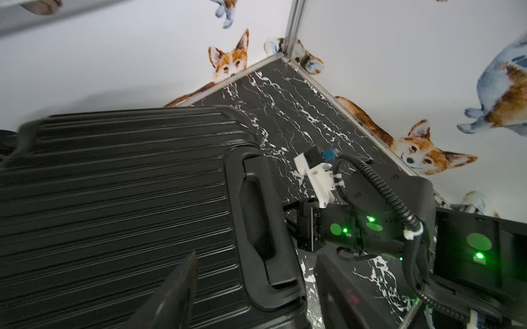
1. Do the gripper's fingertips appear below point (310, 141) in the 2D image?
Yes.
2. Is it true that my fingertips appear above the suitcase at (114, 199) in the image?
No.
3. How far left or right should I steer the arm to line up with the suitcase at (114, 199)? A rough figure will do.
Should be 18 cm left.
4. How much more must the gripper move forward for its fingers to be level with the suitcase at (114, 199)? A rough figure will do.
Approx. 12 cm.
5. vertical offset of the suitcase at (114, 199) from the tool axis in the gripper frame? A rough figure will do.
Shift 5 cm down.
